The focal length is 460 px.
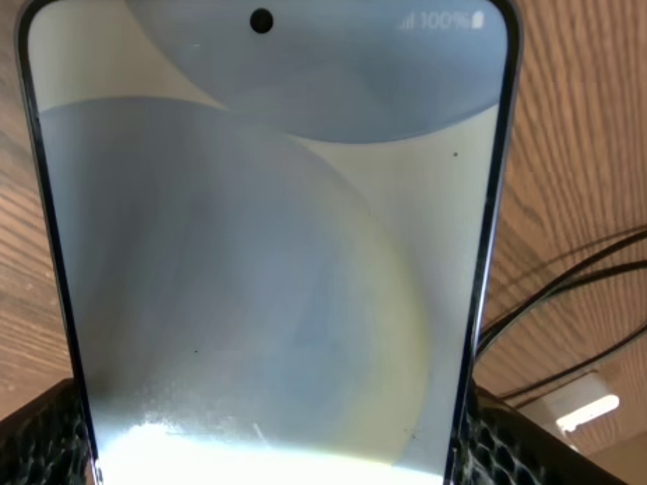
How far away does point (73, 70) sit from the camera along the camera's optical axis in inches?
2.60

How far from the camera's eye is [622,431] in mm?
692

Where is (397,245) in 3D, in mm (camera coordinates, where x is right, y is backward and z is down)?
(12, -79, 0)

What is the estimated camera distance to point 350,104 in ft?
0.232

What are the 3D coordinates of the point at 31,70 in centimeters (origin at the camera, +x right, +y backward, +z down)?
(-4.5, -6.6, -2.7)

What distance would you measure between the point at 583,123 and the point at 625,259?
0.142m

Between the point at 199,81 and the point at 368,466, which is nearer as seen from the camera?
the point at 199,81

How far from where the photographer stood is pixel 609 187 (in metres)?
0.244

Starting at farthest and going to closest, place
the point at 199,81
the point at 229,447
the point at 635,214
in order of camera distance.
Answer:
the point at 635,214 > the point at 229,447 > the point at 199,81

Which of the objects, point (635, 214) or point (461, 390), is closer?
point (461, 390)

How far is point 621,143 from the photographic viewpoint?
0.726 feet

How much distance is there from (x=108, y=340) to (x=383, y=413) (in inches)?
2.13

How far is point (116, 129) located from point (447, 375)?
7.2cm

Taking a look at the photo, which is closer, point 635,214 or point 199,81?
point 199,81

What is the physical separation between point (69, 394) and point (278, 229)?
5.0cm

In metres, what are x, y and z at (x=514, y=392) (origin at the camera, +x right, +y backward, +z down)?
(0.174, -0.430, 0.137)

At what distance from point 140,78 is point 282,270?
3.8 centimetres

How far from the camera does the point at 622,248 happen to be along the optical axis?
276 mm

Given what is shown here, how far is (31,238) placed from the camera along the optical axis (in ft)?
0.511

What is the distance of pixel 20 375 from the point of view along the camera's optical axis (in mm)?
206

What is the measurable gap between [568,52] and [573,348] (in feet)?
0.968

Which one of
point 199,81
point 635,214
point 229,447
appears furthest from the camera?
point 635,214

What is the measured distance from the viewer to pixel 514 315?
1.004 ft
